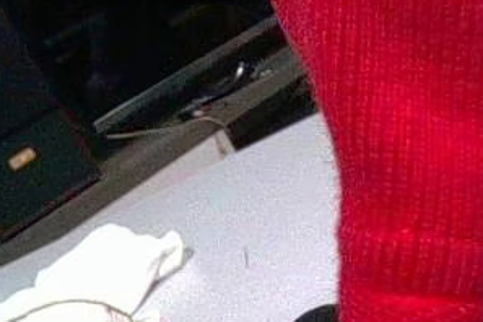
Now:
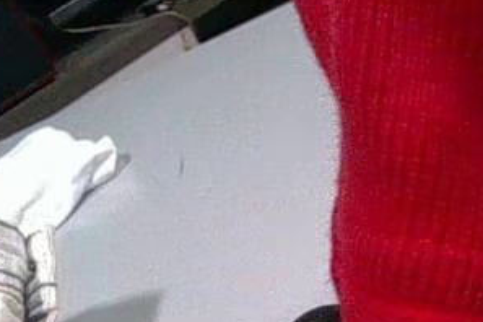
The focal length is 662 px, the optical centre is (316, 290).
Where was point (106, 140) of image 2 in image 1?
[173, 235]
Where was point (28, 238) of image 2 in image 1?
out of view
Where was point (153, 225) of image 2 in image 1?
[225, 313]
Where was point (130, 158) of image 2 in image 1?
[194, 252]
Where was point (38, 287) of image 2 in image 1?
out of view
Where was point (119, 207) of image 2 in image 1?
[188, 297]
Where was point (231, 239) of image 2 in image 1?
out of view
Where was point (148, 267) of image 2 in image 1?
out of view
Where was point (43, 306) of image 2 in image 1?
out of view
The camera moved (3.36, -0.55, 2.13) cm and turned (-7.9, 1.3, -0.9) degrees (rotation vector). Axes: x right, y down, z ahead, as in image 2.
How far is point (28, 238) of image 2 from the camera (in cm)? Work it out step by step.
Same point in image 1: out of view, so can't triangulate
Depth by eye ≈ 28.5 cm
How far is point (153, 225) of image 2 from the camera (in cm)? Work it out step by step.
Same point in image 1: (225, 313)
Lens distortion: small
With the camera's turn undone = (225, 313) rotated by (7.9, -1.3, 0.9) degrees = (210, 220)
Disparity in x = 210 - 153 = 57 px
Pixels from centre = 210 - 316 = -106 px
Depth = (focal length * move right - pixels from centre * move ahead) / disparity = (662 * 3.36 - (-106) * 2.13) / 57 = (2224.32 - (-225.78)) / 57 = 2450.1 / 57 = 43.0 cm
